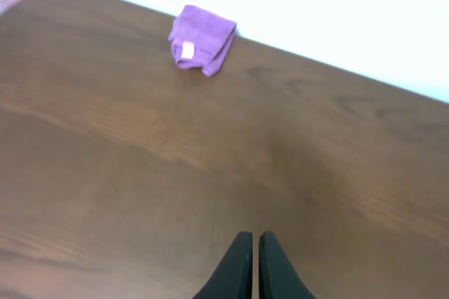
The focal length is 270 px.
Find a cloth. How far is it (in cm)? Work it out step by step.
Pixel: (203, 33)
Opposite edges: (172, 31), (226, 52)
Size in pixels = sqrt((226 - 172)^2 + (52 - 31)^2) = 58 px
True size: about 11.6 cm
Distance from the camera = focal length * true size / size in pixels = 270 * 11.6 / 58 = 54.0 cm
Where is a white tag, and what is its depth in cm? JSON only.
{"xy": [188, 46], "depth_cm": 51.6}
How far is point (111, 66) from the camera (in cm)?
52.1
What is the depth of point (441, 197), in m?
0.50
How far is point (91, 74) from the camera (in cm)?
50.5
